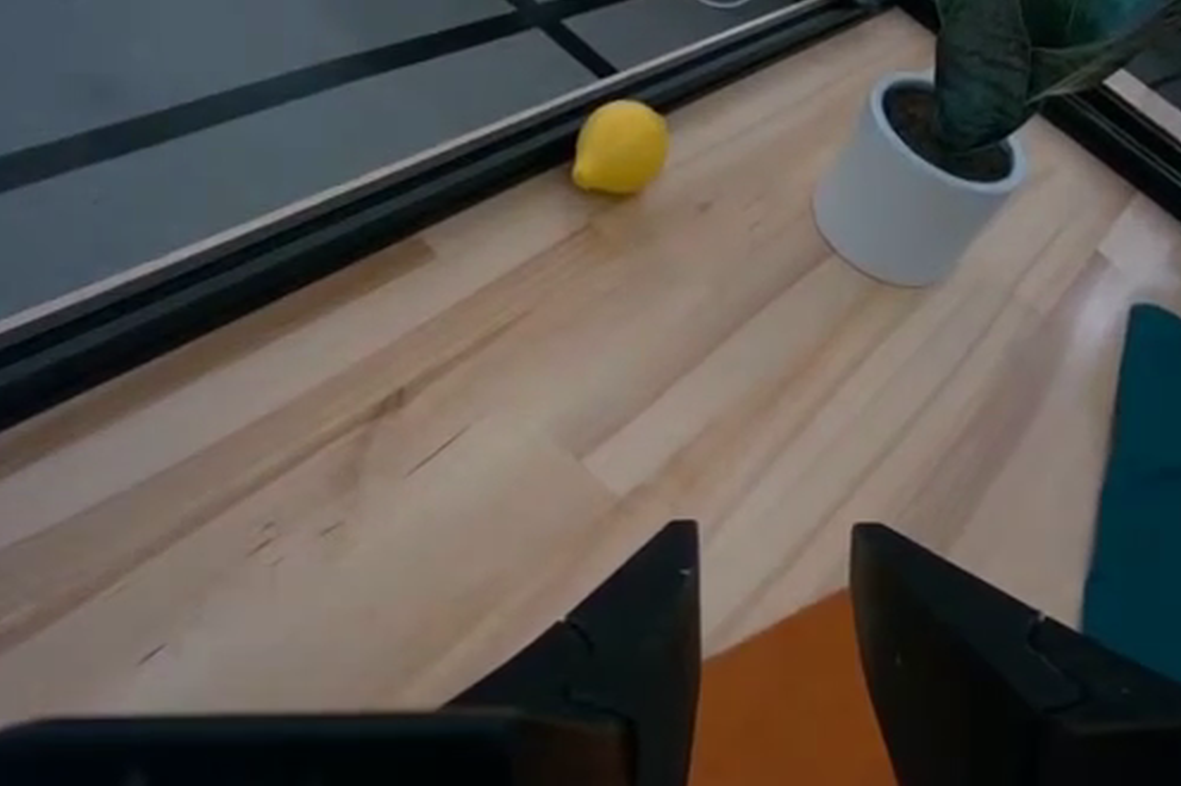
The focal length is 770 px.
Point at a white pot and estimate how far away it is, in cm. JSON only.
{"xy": [901, 213], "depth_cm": 40.6}
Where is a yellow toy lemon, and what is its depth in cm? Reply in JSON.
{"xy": [625, 139], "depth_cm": 38.6}
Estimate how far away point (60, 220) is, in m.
1.210
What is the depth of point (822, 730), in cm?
28.4
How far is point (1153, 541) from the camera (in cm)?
39.6
